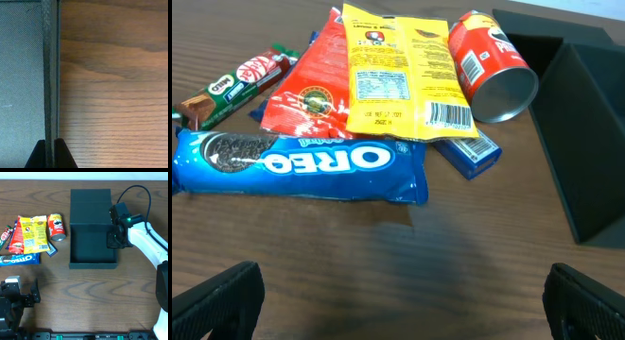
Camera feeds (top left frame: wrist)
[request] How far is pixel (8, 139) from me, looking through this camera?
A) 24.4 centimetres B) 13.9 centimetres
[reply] B
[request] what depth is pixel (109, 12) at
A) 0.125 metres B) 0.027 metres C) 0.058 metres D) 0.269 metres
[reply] A
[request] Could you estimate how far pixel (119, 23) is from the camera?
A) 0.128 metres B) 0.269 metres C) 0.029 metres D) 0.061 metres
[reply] A
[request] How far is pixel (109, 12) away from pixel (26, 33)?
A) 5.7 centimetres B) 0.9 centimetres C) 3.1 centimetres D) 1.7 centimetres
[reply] A
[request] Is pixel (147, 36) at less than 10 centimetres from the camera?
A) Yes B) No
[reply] B
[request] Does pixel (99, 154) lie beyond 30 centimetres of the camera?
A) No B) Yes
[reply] A
